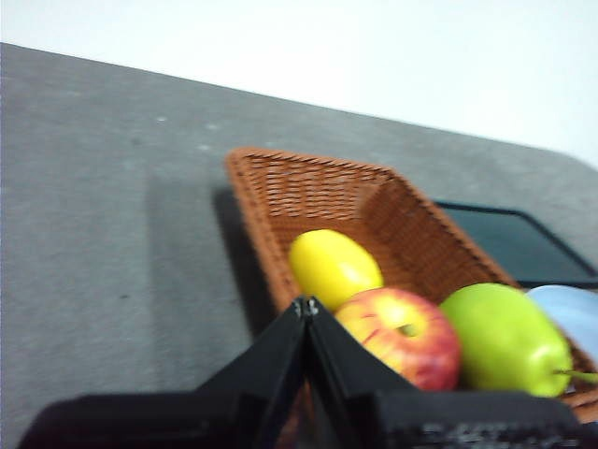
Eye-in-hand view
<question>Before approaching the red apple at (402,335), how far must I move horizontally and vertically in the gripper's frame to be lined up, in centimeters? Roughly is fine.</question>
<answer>right: 5 centimeters and down: 6 centimeters</answer>
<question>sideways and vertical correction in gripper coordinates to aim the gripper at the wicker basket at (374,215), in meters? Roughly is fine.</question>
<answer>right: 0.07 meters and down: 0.08 meters</answer>
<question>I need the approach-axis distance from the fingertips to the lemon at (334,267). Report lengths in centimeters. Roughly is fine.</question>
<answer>15 centimeters</answer>
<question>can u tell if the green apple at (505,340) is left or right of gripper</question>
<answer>right</answer>
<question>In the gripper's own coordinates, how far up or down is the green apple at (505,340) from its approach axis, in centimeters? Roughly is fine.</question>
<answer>down: 7 centimeters</answer>
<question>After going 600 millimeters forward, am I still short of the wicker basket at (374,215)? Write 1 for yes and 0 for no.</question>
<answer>0</answer>
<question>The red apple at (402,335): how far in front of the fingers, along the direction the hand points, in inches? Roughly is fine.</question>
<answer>3 inches</answer>
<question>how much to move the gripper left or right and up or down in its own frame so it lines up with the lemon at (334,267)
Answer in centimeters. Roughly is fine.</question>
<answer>right: 2 centimeters and down: 5 centimeters</answer>
